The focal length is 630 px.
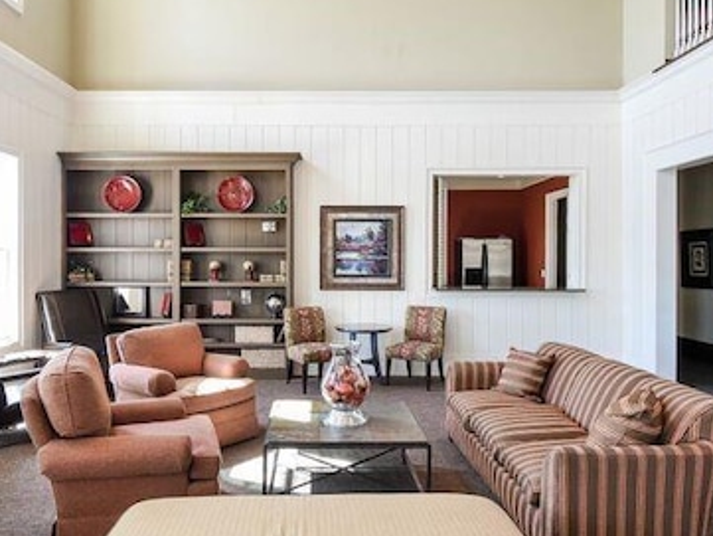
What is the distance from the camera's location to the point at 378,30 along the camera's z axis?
23.3ft

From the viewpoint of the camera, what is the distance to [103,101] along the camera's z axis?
691 cm

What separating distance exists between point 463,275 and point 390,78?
4.09 meters

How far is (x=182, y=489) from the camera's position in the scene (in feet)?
9.57

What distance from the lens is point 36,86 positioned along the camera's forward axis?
612 centimetres

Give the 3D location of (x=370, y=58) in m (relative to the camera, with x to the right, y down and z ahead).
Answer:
(0.15, -2.38, 7.11)

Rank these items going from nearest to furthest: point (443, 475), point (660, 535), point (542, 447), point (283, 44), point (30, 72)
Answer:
point (660, 535)
point (542, 447)
point (443, 475)
point (30, 72)
point (283, 44)

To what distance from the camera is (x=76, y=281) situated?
6675mm

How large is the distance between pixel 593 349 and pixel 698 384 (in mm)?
1096

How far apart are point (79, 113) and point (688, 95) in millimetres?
6240

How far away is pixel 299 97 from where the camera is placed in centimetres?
692

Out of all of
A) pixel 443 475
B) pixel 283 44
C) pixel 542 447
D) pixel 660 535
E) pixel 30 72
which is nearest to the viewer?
pixel 660 535

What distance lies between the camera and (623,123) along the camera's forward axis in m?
7.11

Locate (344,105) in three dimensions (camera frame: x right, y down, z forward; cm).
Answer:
(-14, -181, 698)

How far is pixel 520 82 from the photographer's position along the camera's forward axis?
7176 millimetres

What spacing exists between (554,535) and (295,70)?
5.75 meters

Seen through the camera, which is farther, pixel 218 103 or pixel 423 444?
pixel 218 103

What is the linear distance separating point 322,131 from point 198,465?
15.5 ft

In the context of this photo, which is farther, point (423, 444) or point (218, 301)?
point (218, 301)

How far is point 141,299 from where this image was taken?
22.2 feet

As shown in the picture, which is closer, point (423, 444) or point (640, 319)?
point (423, 444)

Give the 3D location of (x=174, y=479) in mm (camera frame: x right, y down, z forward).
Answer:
(-853, 987, 2902)

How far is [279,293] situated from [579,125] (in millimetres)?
3850
